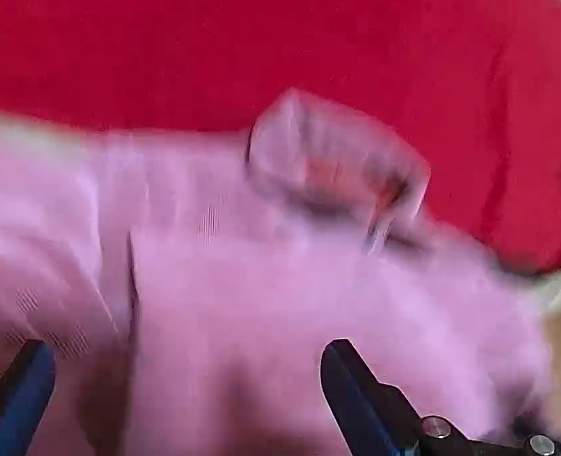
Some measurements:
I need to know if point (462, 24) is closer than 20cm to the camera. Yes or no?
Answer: no
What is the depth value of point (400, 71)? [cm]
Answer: ~36.0cm
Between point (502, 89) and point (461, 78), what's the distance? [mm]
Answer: ~70mm
